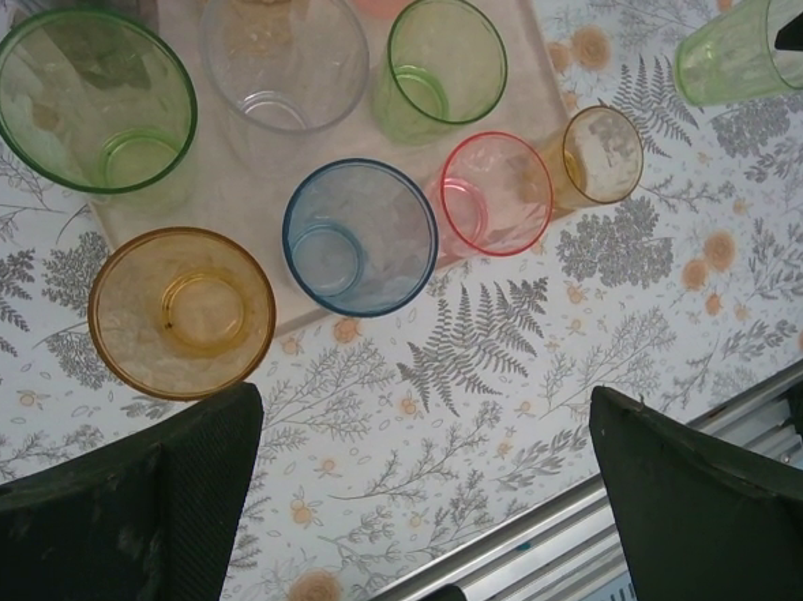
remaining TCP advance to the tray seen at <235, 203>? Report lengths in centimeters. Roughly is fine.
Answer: 24 centimeters
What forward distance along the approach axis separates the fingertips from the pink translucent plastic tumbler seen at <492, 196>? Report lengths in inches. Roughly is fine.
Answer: 11 inches
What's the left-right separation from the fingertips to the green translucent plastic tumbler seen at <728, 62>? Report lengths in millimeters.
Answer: 220 millimeters to the right
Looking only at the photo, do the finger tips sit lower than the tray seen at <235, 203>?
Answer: yes
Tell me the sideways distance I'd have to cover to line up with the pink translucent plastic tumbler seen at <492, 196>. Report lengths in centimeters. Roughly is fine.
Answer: 5 centimeters to the right
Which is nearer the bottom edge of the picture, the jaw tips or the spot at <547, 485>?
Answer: the spot at <547, 485>
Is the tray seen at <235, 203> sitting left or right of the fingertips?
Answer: left
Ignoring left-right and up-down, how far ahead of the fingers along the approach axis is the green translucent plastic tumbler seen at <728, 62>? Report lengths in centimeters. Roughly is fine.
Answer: 32 centimeters
